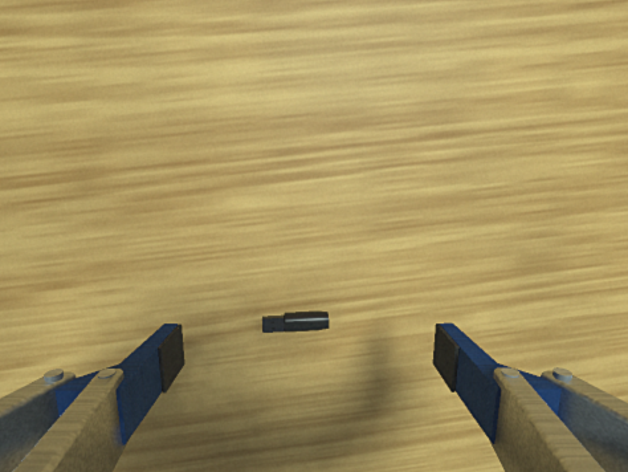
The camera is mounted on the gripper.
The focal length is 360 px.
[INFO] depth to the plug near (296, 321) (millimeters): 191
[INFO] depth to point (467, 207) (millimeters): 199
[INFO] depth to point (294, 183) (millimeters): 190
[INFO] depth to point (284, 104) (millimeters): 185
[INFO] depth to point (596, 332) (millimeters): 216
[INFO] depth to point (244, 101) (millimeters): 183
